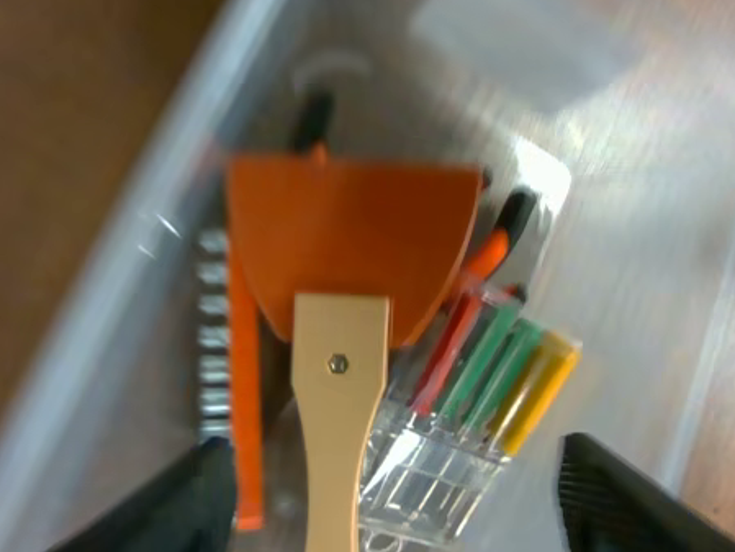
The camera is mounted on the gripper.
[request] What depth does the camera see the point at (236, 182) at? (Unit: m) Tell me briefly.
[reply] In this image, the depth of the point at (236, 182) is roughly 0.205 metres.
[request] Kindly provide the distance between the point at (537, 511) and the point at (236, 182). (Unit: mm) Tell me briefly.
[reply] The real-world distance between the point at (537, 511) and the point at (236, 182) is approximately 220 millimetres.
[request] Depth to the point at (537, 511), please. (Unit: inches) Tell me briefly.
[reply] The point at (537, 511) appears at a camera distance of 10.7 inches.
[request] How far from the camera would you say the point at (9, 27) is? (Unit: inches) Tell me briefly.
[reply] Relative to the camera, the point at (9, 27) sits at a depth of 8.3 inches.
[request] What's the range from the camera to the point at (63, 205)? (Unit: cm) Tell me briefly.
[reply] Looking through the camera, the point at (63, 205) is about 21.4 centimetres away.
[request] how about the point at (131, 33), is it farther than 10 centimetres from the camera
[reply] yep
